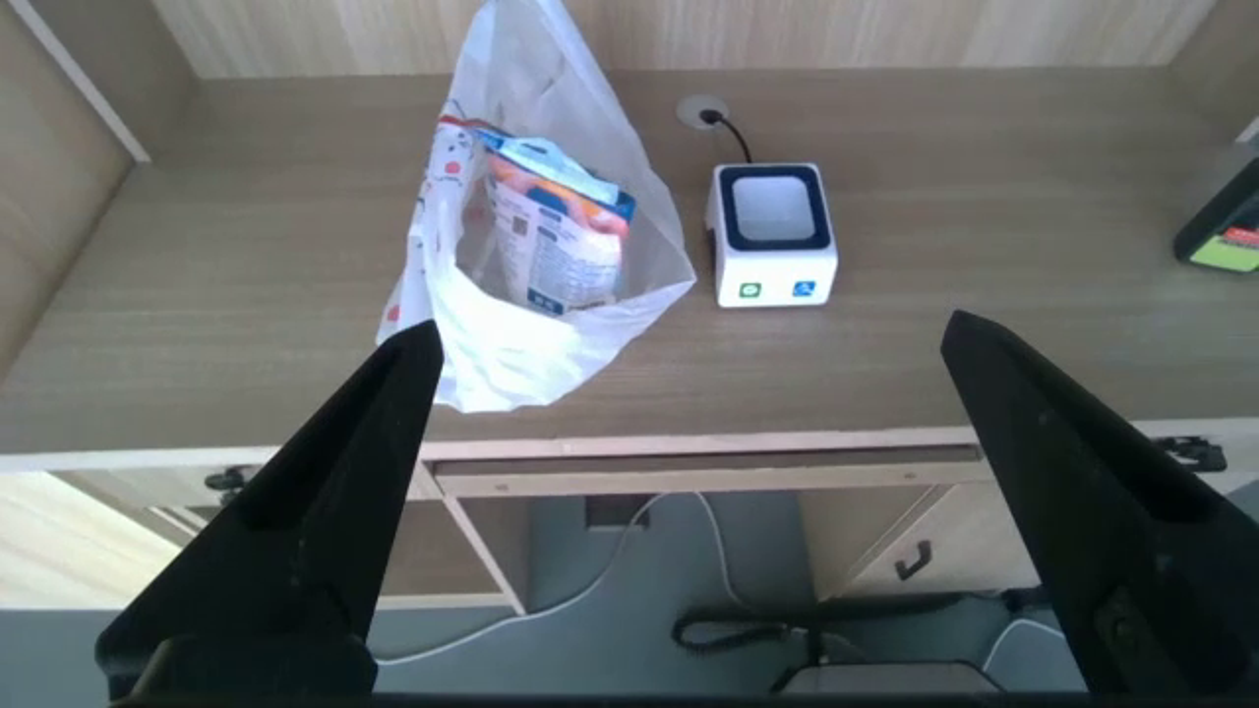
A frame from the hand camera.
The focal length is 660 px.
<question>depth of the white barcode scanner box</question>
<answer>~53.6 centimeters</answer>
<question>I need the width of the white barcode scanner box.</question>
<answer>~9.8 centimeters</answer>
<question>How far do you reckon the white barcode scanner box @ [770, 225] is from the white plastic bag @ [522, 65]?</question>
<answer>~26.9 centimeters</answer>
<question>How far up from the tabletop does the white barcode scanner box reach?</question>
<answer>~6.7 centimeters</answer>
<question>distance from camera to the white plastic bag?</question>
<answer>~58.9 centimeters</answer>
